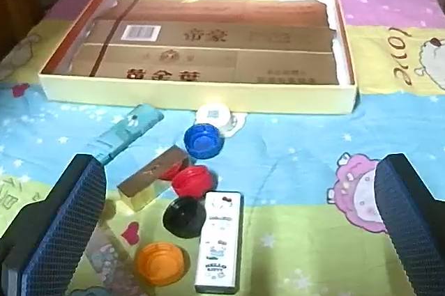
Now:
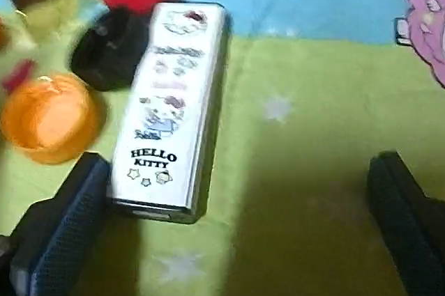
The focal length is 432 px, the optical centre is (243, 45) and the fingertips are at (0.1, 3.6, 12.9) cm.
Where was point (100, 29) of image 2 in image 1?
[175, 206]
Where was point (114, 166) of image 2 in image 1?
[199, 273]
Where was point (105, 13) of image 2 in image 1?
[177, 198]
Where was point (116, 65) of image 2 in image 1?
[190, 226]
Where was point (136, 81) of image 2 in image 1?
[202, 234]
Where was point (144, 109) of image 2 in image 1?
[208, 246]
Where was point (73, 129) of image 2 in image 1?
[176, 269]
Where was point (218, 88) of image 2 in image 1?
[240, 234]
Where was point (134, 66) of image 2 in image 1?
[200, 227]
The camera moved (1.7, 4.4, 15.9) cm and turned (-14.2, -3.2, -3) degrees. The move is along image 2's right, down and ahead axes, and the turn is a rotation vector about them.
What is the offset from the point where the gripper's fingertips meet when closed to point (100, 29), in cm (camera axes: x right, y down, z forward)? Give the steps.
Match in image 1: (175, 206)
Lens distortion: noticeable, but triangulation still works here
With the camera's turn undone = (175, 206) rotated by (14.2, 3.2, 3) degrees = (198, 89)
Shift in x = 198 - 100 = 98 px
Pixels from centre = 198 - 243 = -45 px
Depth = (focal length * move right - pixels from centre * move ahead) / shift = (432 * 1.7 - (-45) * 15.9) / 98 = (734.4 - (-715.5)) / 98 = 1449.9 / 98 = 14.8 cm
Right of the camera ≈ -5.1 cm
Down from the camera ≈ -0.6 cm
Offset = (right, down, depth) - fingertips = (-5.1, -0.6, 14.8) - (0.1, 3.6, 12.9) = (-5.2, -4.2, 1.9) cm
Between the fingers? no
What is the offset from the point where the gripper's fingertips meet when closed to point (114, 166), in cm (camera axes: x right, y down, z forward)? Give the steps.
Match in image 1: (199, 273)
Lens distortion: noticeable, but triangulation still works here
With the camera's turn undone = (199, 273) rotated by (14.2, 3.2, 3) degrees = (218, 147)
Shift in x = 218 - 114 = 104 px
Pixels from centre = 218 - 243 = -25 px
Depth = (focal length * move right - pixels from centre * move ahead) / shift = (432 * 1.7 - (-25) * 15.9) / 104 = (734.4 - (-397.5)) / 104 = 1131.9 / 104 = 10.9 cm
Right of the camera ≈ -3.5 cm
Down from the camera ≈ 3.3 cm
Offset = (right, down, depth) - fingertips = (-3.5, 3.3, 10.9) - (0.1, 3.6, 12.9) = (-3.6, -0.3, -2.0) cm
Between the fingers? maybe
